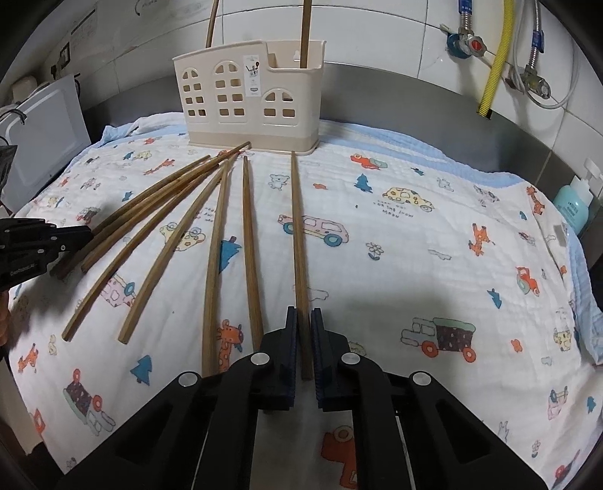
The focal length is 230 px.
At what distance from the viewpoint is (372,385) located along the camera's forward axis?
0.063 metres

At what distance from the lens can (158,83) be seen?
30.1 cm

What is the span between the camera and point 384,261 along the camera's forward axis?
6.24 inches

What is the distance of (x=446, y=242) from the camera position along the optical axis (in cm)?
17.3

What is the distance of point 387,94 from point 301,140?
0.560 feet

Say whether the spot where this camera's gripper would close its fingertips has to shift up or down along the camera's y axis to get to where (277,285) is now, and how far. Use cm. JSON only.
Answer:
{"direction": "up", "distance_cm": 1.8}

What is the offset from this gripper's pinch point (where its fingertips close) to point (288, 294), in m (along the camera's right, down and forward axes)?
(-0.009, -0.013, 0.011)

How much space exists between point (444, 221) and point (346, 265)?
0.118 m

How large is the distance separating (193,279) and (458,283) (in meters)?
0.192

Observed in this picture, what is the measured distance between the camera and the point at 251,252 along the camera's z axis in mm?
156

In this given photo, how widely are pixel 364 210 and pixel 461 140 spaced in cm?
27.4

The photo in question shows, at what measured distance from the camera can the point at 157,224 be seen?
0.179 meters

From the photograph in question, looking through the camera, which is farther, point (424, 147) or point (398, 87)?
point (424, 147)

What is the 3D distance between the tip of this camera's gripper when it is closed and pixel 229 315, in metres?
0.043

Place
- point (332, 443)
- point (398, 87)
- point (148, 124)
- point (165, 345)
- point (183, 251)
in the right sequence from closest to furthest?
point (332, 443)
point (165, 345)
point (183, 251)
point (398, 87)
point (148, 124)

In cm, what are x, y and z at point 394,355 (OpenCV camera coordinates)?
(5.3, 5.6, 11.5)

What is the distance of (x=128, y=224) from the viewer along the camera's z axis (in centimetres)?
17.6

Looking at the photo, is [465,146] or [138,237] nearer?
[138,237]

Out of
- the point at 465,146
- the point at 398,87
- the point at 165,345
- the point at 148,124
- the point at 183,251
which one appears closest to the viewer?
the point at 165,345

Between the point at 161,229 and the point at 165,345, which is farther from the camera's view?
the point at 161,229

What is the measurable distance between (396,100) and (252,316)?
0.352 m

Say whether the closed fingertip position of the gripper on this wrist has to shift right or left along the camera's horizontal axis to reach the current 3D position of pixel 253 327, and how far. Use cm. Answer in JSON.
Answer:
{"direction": "left", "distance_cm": 2.8}

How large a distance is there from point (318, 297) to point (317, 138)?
228mm

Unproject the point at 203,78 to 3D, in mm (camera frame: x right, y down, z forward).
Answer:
(-118, -216, 201)

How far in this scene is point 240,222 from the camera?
0.179m

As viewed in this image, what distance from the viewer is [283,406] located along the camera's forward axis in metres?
0.064

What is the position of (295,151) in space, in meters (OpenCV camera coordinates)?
(-0.006, -0.126, 0.259)
